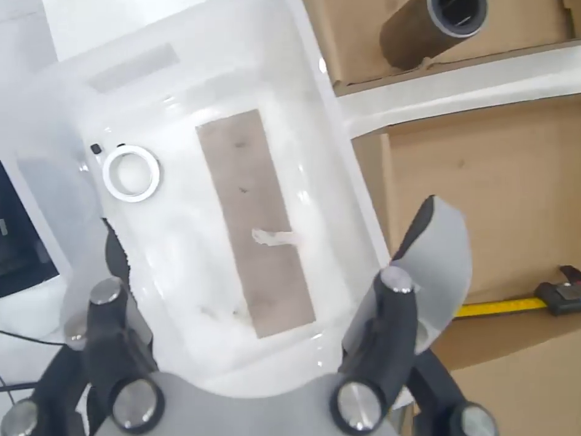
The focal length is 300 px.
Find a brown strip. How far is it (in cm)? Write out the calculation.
Location: (254, 219)
Endpoints: (227, 118), (287, 330)
Span in the image = √((287 - 227)² + (330 - 118)²) = 220 px
Real span ≈ 21.3 cm
Distance from the camera = focal length × real span / span in the image = 300 × 21.3 / 220 = 29.0 cm
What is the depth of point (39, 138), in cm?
20.2
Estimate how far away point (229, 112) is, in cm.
26.3
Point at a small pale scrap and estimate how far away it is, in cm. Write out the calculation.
Location: (275, 237)
Endpoints: (252, 237), (300, 240)
Span in the image = √((300 - 252)² + (240 - 237)²) = 48 px
Real span ≈ 4.6 cm
Distance from the camera = focal length × real span / span in the image = 300 × 4.6 / 48 = 28.8 cm
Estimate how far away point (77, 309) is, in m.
0.084
